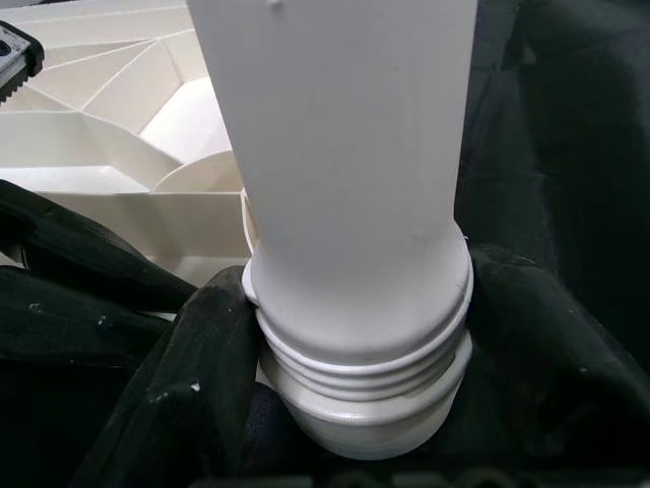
[INFO] depth order the point at 386,407 vs the point at 533,43 - farther: The point at 533,43.
[INFO] point-to-point distance the point at 386,407–the point at 477,131: 17 cm.
[INFO] further back: the point at 196,314 or the point at 477,131: The point at 477,131.
[INFO] range to the point at 164,302: 10 cm.
[INFO] camera depth of the point at 278,363: 8 cm.
[INFO] the point at 432,437 z distance from camera: 9 cm.
[INFO] distance between the point at 164,302 and the point at 432,437: 7 cm.
